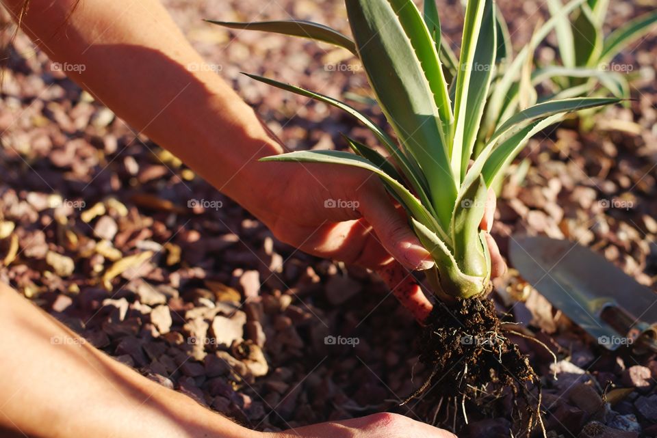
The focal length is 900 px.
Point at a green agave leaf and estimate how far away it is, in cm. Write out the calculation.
Position in the image: (370, 167)
Opposite edges: (261, 158), (447, 235)
Apparent size = √((447 - 261)² + (235 - 158)²) = 201 px
True size ≈ 13.6 cm
Distance = focal length × true size / apparent size = 900 × 13.6 / 201 = 60.9 cm
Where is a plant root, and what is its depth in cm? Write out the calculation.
Position in the image: (475, 361)
Opposite edges: (430, 316), (543, 429)
Apparent size = √((543 - 430)² + (429 - 316)²) = 160 px
True size ≈ 11.4 cm
Distance = focal length × true size / apparent size = 900 × 11.4 / 160 = 64.1 cm
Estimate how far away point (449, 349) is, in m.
0.63
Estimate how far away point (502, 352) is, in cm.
63.5
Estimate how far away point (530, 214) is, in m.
0.85
